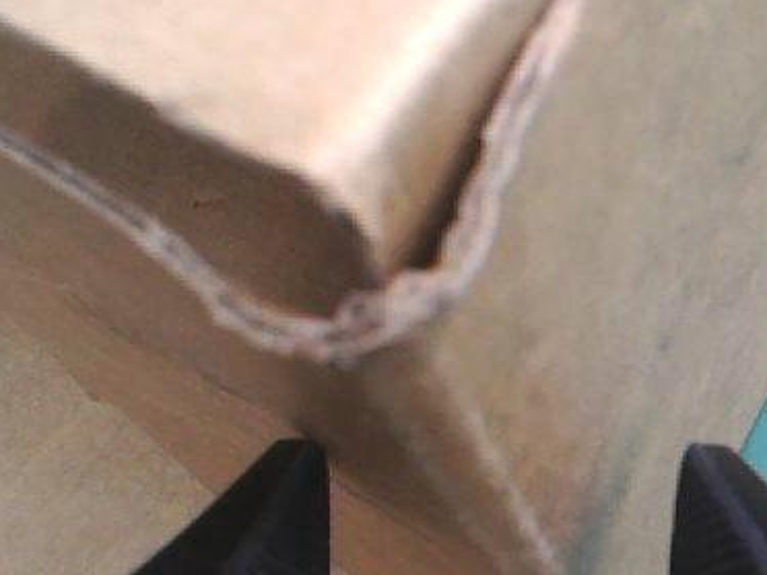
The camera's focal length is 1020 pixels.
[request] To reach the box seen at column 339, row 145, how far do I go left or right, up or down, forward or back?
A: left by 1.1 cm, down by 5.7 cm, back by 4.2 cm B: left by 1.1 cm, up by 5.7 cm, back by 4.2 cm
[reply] B
